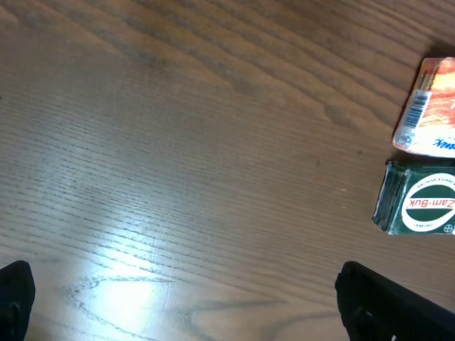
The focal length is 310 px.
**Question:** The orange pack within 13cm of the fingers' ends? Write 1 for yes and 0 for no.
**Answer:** 0

